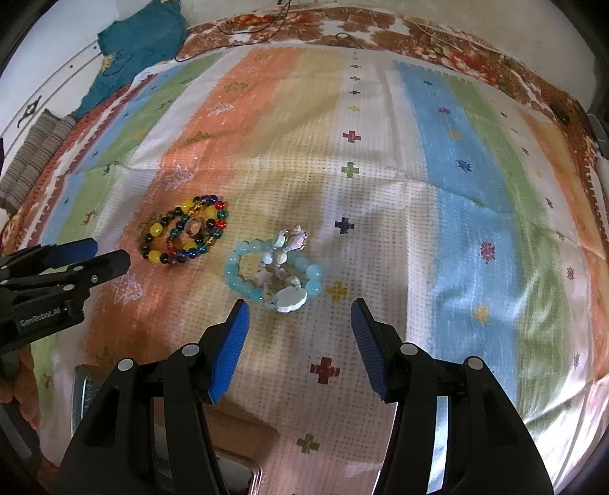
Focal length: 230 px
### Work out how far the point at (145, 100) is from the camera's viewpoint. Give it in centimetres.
34.2 centimetres from the camera.

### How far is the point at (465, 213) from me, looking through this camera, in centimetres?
Maybe 18.6 centimetres.

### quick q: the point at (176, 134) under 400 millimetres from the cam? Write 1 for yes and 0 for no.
1

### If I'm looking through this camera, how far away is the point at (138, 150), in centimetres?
Depth: 25.6 centimetres.

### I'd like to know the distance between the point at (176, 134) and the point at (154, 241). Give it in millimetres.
My estimate is 168 millimetres.

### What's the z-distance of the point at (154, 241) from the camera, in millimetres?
The point at (154, 241) sits about 199 millimetres away.

